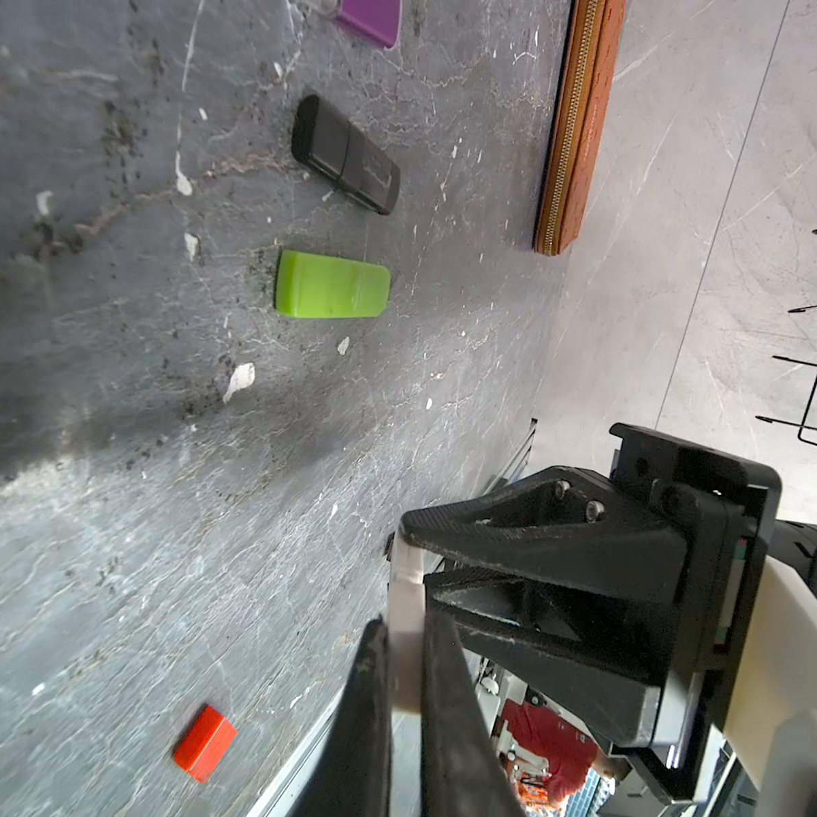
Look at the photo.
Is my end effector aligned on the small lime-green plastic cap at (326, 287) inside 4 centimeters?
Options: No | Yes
No

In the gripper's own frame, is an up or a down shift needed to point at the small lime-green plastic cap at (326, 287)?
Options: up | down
up

